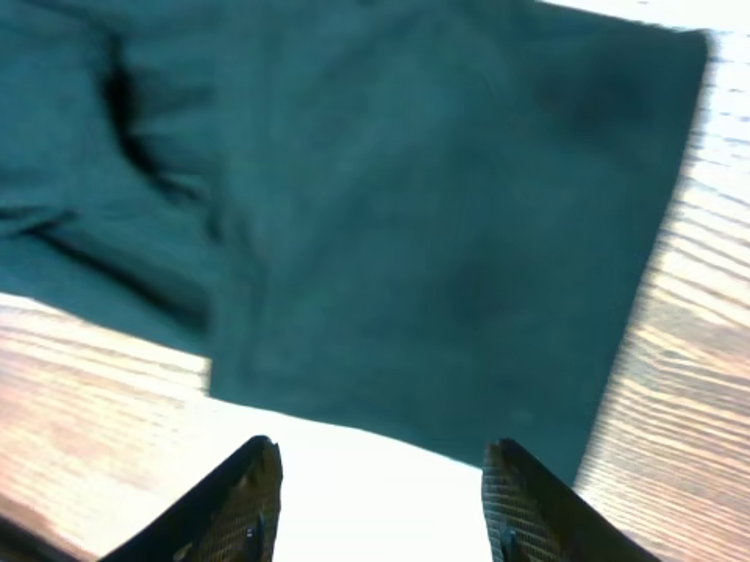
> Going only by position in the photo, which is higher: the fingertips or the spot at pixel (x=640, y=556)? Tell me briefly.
In the photo, the fingertips appear higher than the spot at pixel (x=640, y=556).
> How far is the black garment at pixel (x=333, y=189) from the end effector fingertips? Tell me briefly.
Measured from the fingertips, the black garment at pixel (x=333, y=189) is 162mm away.
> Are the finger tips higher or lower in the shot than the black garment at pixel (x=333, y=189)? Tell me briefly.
The finger tips are lower in the shot.
